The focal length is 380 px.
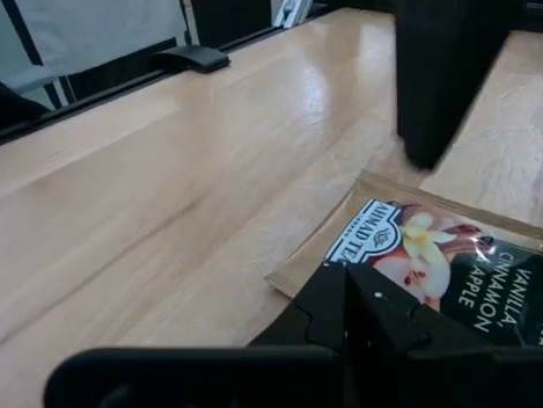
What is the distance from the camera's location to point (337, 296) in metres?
0.080

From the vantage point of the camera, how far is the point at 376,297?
78mm

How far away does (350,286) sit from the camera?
0.292 feet

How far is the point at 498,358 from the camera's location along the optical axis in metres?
0.035

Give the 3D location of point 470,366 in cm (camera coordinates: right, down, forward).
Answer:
(2.1, 1.8, 3.9)

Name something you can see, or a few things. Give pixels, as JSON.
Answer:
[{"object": "beige tea sachet", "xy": [442, 268]}]

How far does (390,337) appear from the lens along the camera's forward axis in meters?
0.064

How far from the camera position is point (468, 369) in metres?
0.039

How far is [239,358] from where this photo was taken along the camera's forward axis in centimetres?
3.7

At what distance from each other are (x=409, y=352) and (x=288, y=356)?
0.098 ft

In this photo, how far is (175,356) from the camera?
0.123 ft

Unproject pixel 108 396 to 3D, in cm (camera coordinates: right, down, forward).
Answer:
(-1.6, 1.9, 3.9)
